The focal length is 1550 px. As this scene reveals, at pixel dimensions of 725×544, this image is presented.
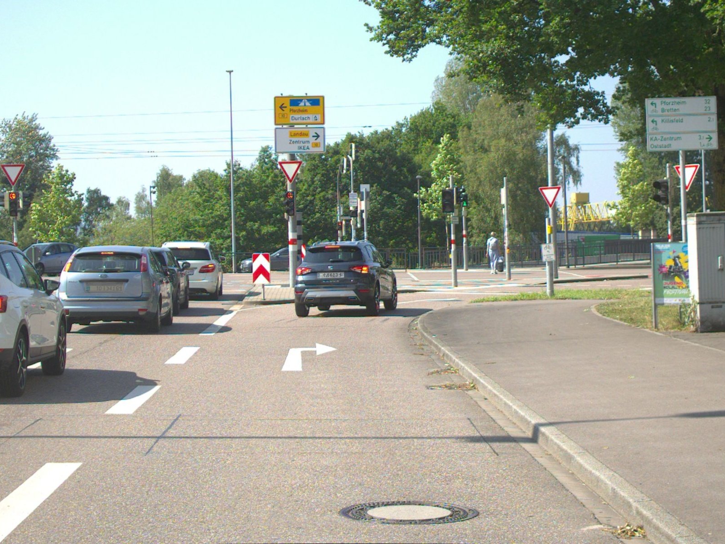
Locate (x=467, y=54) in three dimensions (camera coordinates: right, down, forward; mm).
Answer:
(1702, -3510, 25205)

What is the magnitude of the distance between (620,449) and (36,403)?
636 cm

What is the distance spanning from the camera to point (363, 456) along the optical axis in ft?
37.0

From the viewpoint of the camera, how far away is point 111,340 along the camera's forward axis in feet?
78.5

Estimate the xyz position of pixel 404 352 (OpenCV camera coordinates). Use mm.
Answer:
(592, 1111, 21719)

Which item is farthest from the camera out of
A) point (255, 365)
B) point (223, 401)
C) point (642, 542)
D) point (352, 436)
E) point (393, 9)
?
point (393, 9)

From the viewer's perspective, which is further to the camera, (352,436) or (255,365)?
(255,365)

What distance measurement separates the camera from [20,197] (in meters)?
51.1

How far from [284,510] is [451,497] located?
1090 millimetres

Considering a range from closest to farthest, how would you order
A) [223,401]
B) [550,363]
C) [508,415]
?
[508,415]
[223,401]
[550,363]

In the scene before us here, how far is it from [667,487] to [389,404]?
5956 mm

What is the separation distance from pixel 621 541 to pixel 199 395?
818 centimetres

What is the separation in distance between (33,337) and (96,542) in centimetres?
766

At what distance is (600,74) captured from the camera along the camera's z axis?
2577cm

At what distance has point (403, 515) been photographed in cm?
879

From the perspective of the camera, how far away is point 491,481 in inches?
395

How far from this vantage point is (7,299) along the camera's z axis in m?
14.8

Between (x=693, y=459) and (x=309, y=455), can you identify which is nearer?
(x=693, y=459)

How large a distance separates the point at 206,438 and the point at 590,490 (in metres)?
3.50

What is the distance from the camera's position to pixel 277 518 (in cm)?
878

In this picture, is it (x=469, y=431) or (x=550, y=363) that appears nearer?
(x=469, y=431)

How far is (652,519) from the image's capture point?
8.23 meters

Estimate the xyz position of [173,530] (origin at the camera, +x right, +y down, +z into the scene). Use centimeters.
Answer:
(-102, 138, 834)
